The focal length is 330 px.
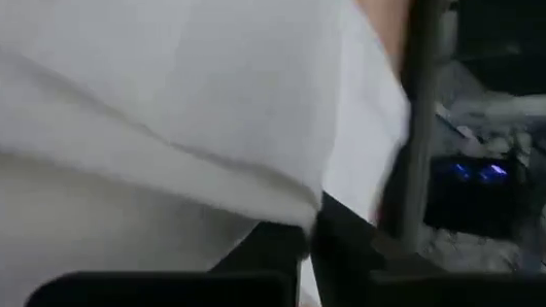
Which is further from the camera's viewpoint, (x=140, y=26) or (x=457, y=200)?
(x=457, y=200)

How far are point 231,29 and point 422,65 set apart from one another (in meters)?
0.157

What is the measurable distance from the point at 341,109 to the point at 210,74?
0.272 ft

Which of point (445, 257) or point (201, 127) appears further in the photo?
point (445, 257)

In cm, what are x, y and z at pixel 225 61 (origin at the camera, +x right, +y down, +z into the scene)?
(-1.9, -3.6, 12.9)

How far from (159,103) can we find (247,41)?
47 mm

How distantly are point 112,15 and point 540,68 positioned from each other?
121.61 inches

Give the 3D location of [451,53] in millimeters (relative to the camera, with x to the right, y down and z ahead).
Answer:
(1292, -727, 2392)

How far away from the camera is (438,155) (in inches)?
90.41

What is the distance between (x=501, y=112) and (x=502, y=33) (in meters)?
1.099

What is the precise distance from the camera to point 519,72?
8.219 ft

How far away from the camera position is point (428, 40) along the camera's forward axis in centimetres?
23.2

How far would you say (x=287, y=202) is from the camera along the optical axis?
0.302 feet

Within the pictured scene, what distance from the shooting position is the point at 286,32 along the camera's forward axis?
150 millimetres

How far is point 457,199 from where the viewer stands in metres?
2.057

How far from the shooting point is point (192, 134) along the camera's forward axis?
11.8 centimetres

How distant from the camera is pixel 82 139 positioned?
97 millimetres

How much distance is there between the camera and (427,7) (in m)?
0.237

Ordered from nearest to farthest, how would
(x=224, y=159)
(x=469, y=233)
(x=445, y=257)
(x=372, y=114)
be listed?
(x=224, y=159) < (x=372, y=114) < (x=469, y=233) < (x=445, y=257)

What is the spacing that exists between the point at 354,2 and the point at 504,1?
2577 mm

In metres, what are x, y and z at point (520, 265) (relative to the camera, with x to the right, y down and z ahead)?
(1.404, 0.633, 1.907)

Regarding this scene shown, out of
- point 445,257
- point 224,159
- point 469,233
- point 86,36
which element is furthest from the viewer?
point 445,257
